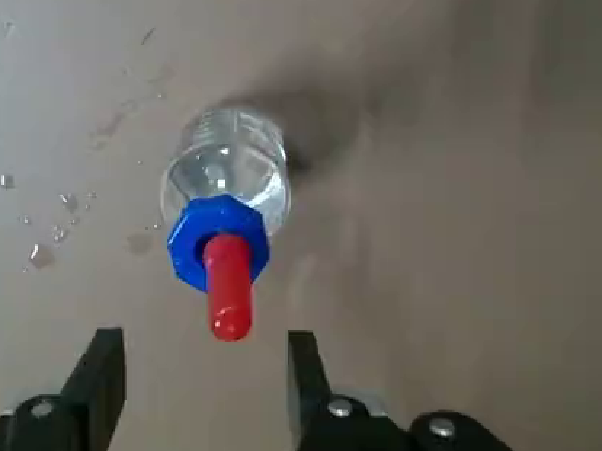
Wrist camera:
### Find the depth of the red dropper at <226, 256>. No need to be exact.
Looks like 7 inches.

